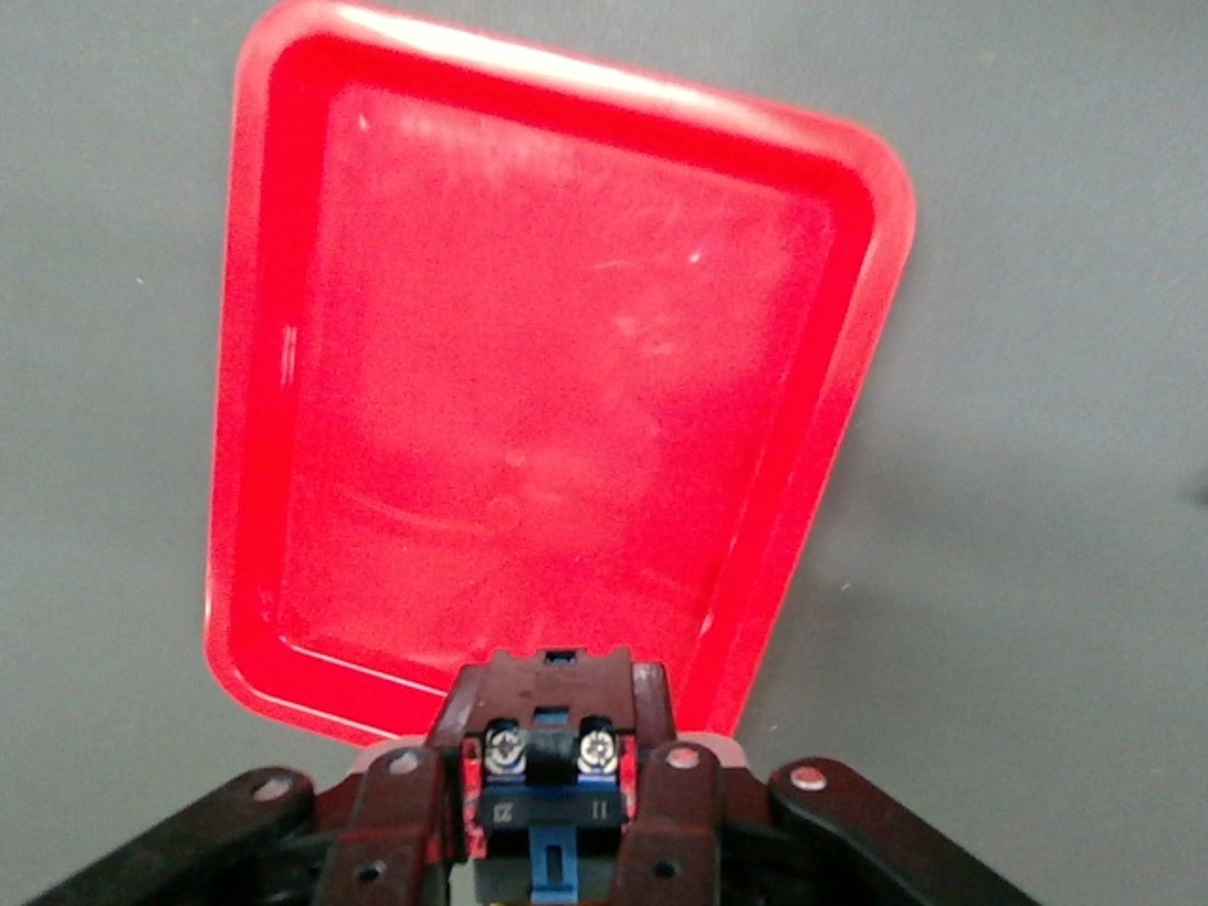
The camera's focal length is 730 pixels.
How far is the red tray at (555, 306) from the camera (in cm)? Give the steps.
Real size ≈ 30.4 cm
Opposite edges: (446, 688), (595, 64)
Apparent size = √((595 − 446)² + (688 − 64)²) = 642 px
Depth = focal length × real size ÷ apparent size = 730 × 30.4 ÷ 642 = 34.6 cm
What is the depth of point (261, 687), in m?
0.37
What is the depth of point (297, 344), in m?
0.34
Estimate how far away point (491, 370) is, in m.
0.33
